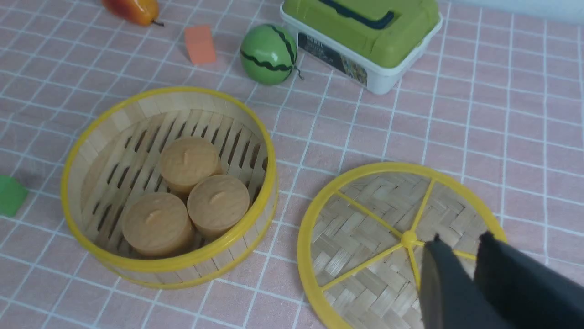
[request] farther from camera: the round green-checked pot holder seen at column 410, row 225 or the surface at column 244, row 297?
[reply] I can't spot any round green-checked pot holder.
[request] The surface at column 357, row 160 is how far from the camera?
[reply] Approximately 53.0 cm
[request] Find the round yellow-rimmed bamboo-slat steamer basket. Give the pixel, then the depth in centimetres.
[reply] column 159, row 103, 51.4 cm
